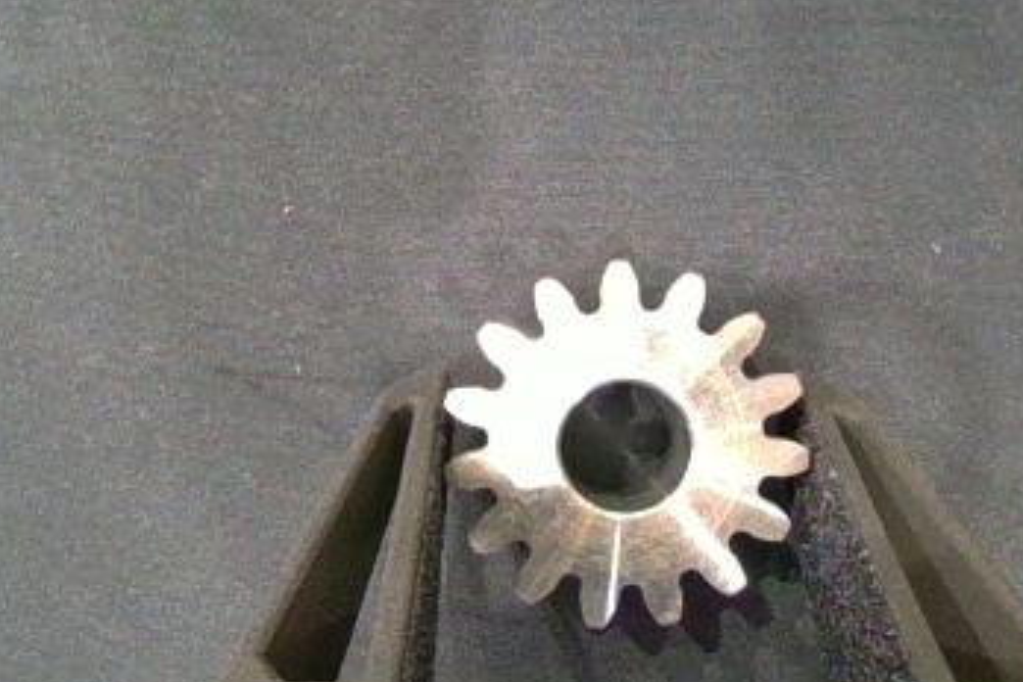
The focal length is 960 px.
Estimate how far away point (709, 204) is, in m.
0.131
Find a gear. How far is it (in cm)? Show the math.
Location: (624, 462)
Endpoints: (618, 262), (633, 585)
Apparent span = √((633 − 618)² + (585 − 262)²) = 323 px
True span ≈ 3.9 cm
Depth = focal length × true span / apparent span = 960 × 3.9 / 323 = 11.6 cm
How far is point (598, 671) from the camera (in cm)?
13.5
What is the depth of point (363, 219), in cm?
13.1
